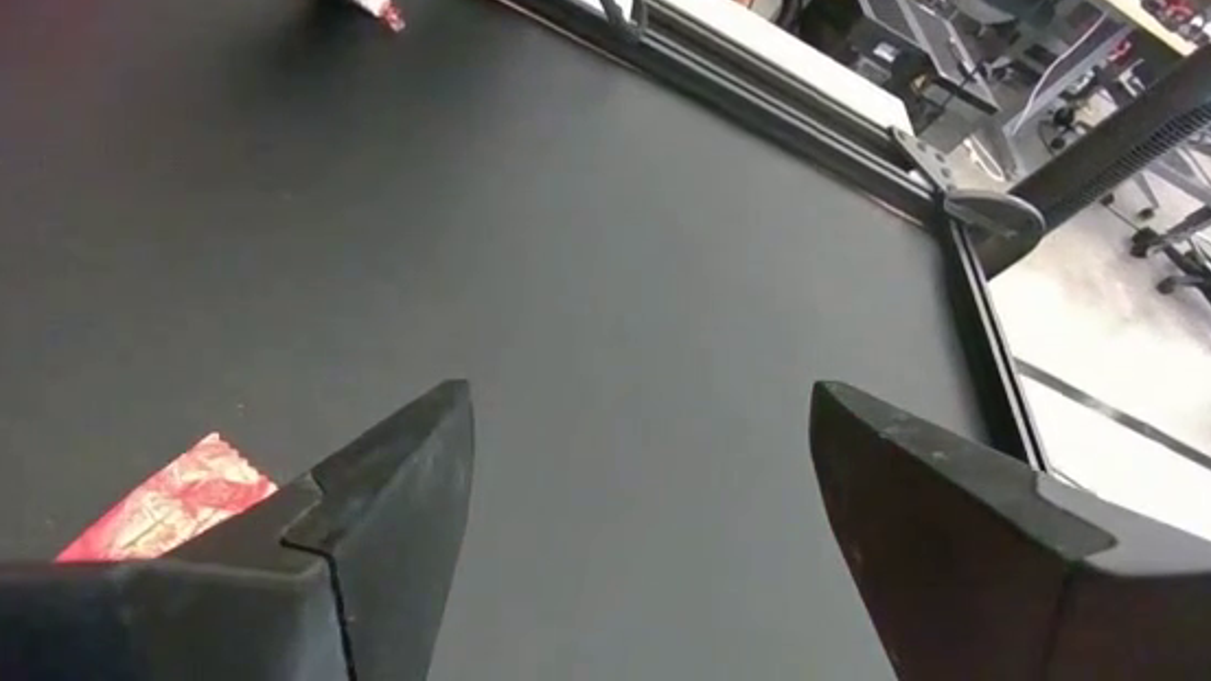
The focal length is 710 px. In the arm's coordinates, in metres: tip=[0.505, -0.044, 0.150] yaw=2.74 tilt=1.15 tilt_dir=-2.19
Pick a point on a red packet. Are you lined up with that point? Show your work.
Red packet: pixel (209, 485)
Spot straight below the gripper: (391, 657)
Error right in the picture ≈ -0.064 m
Error up in the picture ≈ 0.037 m
Picture right, in the arm's axes = (cos(yaw), sin(yaw)) = (cos(2.74), sin(2.74)) = (-0.920, 0.391)
Picture up, in the arm's axes = (-sin(yaw), cos(yaw)) = (-0.391, -0.920)
Move = error right × picture right + error up × picture up = -0.064 × (-0.920, 0.391) + 0.037 × (-0.391, -0.920) = (0.044, -0.059) m
Target = tip + move = (0.505, -0.044) + (0.044, -0.059) = (0.549, -0.103) m
Length of the move = √(0.044² + (-0.059)²) = 0.074 m
Lined up (within 0.02 m)? 0.074 ≥ 0.02, so no
